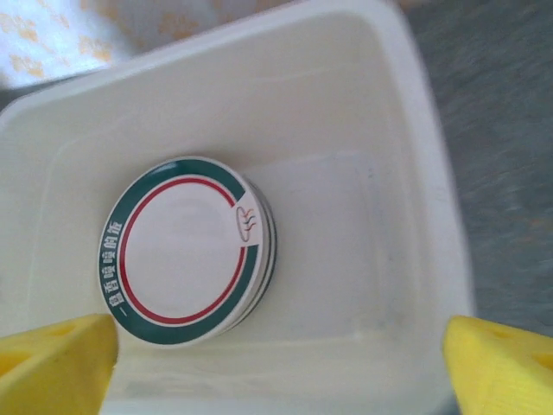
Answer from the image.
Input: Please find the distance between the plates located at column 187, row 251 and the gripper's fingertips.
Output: 26.1 centimetres, roughly.
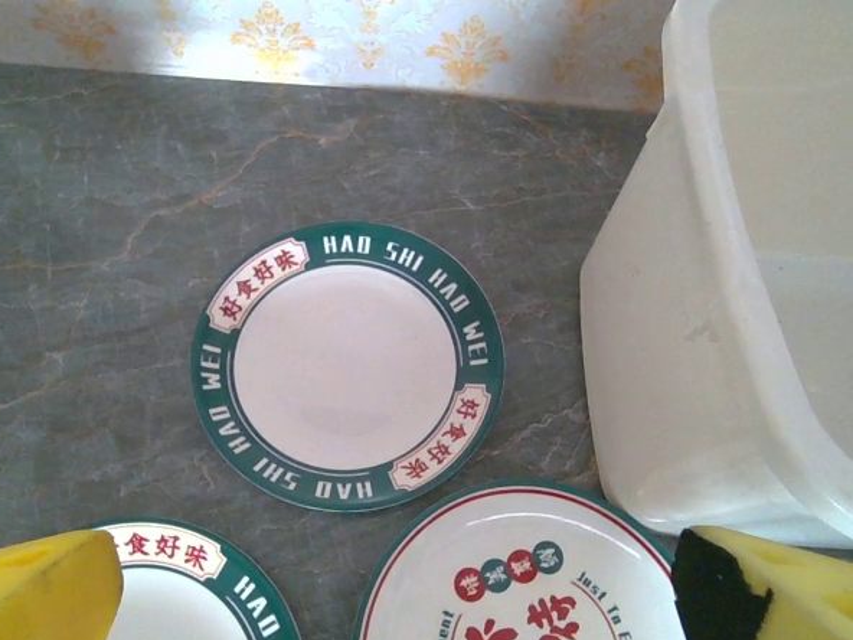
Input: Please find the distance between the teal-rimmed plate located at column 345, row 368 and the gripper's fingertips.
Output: 24.8 centimetres, roughly.
